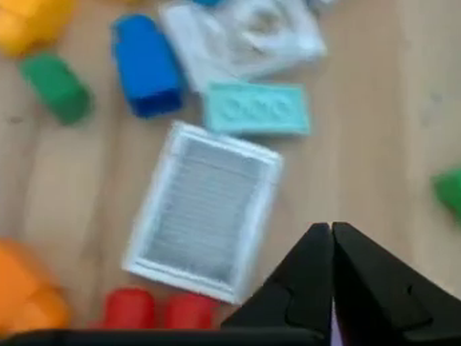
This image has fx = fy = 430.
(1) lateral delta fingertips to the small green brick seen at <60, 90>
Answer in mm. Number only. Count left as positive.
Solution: +140
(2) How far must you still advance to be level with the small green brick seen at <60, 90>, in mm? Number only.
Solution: 147
